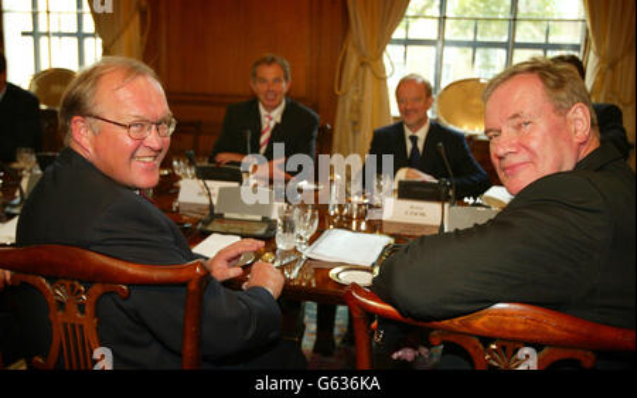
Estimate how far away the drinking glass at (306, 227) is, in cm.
171.4
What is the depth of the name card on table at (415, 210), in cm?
203.7
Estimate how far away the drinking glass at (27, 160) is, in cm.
282.0
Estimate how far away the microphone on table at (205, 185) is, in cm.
217.4
